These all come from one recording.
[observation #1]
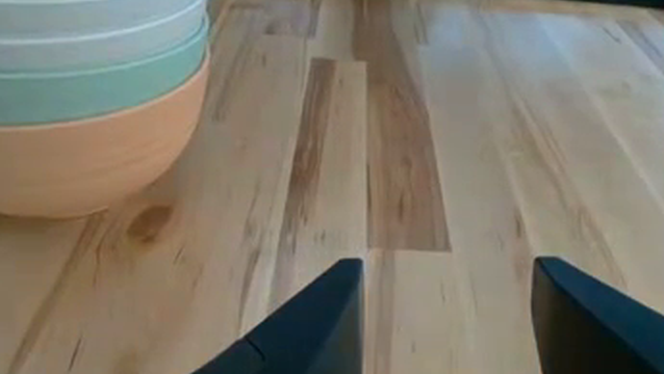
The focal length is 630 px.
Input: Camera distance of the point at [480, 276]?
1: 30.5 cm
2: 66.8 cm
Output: 1
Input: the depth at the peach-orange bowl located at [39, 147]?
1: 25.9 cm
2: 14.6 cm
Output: 1
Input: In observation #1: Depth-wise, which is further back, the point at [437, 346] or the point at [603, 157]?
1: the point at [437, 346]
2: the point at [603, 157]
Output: 2
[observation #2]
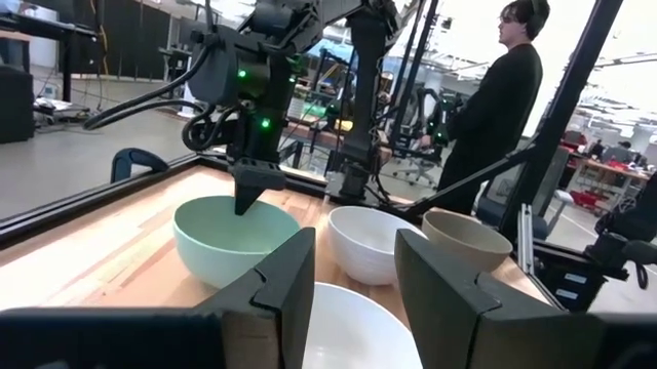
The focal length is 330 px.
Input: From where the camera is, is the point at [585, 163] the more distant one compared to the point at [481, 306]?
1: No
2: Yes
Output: 2
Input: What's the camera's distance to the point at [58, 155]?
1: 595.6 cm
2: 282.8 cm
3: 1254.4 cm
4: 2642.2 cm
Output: 2
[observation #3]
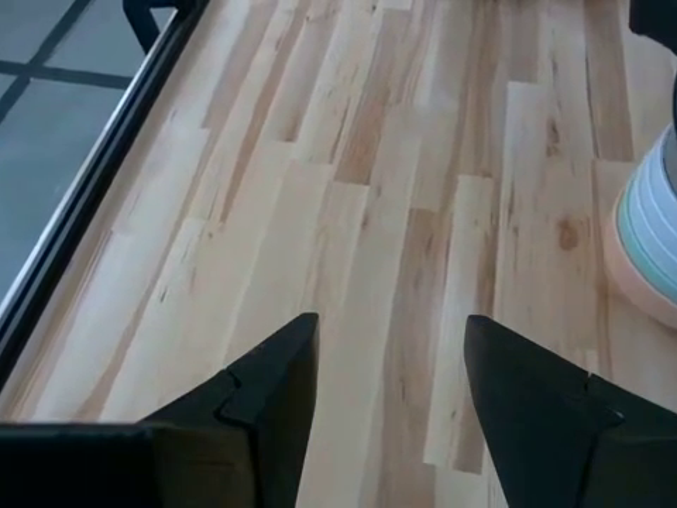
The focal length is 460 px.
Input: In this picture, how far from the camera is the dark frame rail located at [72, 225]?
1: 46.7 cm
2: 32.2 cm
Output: 1
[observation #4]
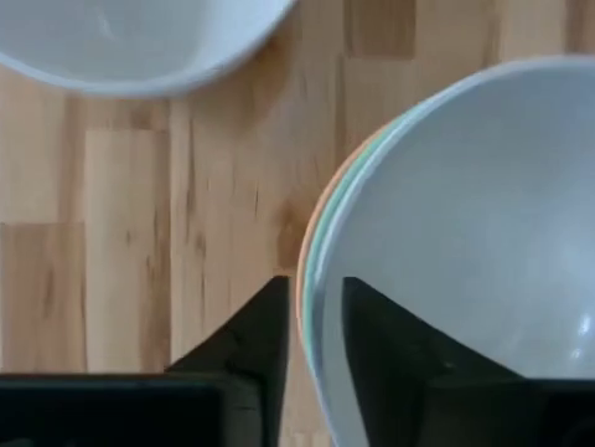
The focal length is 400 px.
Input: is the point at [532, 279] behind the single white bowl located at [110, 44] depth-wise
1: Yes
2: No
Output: 2
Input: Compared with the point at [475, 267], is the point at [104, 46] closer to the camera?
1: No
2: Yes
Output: 1
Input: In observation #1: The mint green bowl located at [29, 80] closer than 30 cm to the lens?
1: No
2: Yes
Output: 2
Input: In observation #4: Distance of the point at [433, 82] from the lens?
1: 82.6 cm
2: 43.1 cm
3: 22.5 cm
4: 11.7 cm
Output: 3
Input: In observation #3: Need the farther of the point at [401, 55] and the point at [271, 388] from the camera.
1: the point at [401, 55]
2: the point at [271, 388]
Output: 1
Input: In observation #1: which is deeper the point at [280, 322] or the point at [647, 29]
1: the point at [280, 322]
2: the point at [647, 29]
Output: 2
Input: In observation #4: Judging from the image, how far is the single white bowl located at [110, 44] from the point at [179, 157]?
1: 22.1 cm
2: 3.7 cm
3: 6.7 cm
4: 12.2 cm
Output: 3
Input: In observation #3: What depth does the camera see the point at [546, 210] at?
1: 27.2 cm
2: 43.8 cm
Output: 2
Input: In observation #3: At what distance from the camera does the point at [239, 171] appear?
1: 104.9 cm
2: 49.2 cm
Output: 2
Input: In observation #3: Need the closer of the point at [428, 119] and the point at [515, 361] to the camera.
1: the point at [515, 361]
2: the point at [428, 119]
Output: 1
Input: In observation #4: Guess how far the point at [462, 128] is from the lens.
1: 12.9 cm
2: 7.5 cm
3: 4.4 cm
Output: 1
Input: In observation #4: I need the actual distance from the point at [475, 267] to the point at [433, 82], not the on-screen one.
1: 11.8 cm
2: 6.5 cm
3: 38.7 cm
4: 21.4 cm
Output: 1
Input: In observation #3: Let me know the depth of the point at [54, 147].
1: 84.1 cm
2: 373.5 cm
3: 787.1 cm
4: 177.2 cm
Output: 4
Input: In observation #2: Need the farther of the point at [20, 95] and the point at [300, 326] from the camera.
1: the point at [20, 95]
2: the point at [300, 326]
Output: 1
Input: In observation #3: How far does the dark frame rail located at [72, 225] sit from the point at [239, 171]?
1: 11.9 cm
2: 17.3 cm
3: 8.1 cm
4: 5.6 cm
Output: 2
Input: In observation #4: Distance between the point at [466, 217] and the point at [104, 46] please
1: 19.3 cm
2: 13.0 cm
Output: 1
